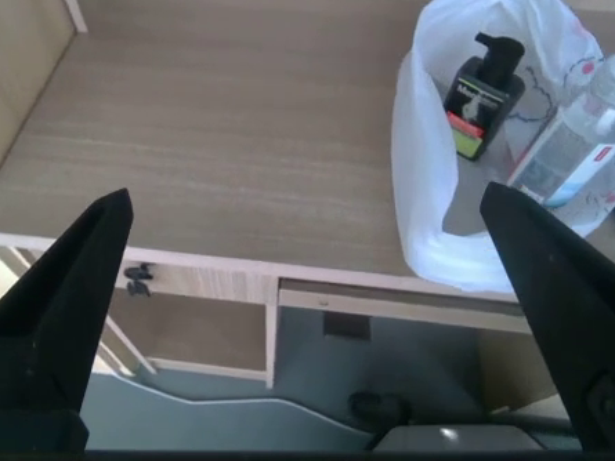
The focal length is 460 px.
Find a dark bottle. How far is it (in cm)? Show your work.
Location: (485, 93)
Endpoints: (453, 80), (510, 109)
Size in the image = sqrt((510 - 453)^2 + (109 - 80)^2) = 64 px
True size ≈ 5.9 cm
Distance = focal length * true size / size in the image = 460 * 5.9 / 64 = 42.4 cm
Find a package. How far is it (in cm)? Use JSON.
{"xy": [498, 3], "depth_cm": 47.5}
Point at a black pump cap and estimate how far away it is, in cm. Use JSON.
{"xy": [503, 55], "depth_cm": 40.9}
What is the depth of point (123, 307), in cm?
79.6
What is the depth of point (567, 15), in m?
0.448
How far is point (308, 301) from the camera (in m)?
0.541
